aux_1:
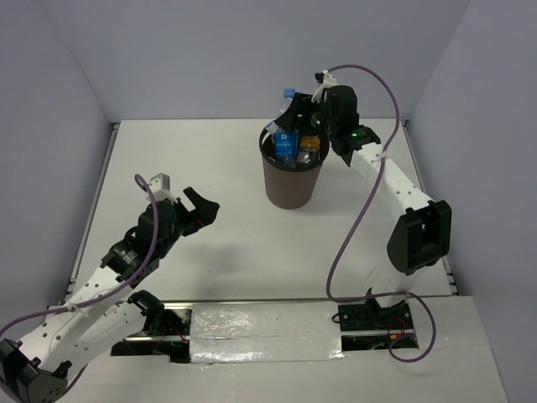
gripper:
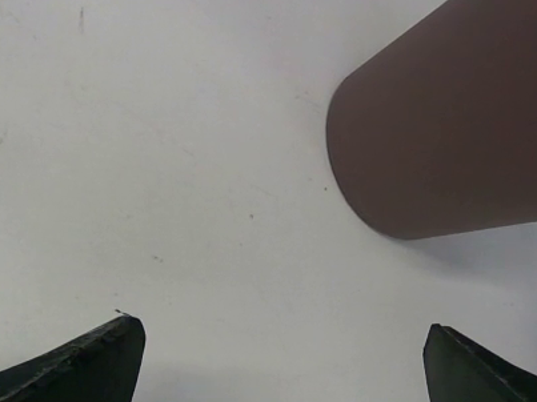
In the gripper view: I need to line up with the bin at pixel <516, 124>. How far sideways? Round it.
12 cm to the right.
